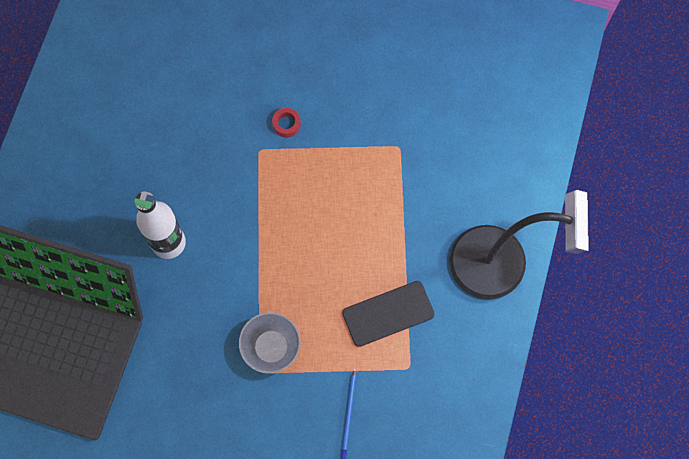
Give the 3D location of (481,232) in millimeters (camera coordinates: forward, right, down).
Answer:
(1817, 235, 4)

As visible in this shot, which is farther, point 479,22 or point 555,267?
point 555,267

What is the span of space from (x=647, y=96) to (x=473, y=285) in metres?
1.169

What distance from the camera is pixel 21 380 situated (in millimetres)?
1748

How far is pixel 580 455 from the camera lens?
2457mm

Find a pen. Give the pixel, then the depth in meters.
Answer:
(348, 415), 1.736 meters

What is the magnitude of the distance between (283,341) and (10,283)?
1.560 ft

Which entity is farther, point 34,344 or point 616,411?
point 616,411

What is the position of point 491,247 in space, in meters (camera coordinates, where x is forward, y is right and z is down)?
(1.809, 0.252, 0.030)

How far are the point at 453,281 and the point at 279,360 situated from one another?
0.326 metres

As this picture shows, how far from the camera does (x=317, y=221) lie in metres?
1.840

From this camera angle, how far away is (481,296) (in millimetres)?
1788

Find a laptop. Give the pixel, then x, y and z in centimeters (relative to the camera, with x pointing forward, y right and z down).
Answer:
[63, 332], at (177.0, -47.1, 17.3)

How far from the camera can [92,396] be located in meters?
1.740

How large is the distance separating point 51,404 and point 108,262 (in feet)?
0.968

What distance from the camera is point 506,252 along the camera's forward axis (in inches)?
71.13

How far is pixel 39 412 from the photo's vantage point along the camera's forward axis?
5.686 ft

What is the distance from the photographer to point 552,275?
2580mm
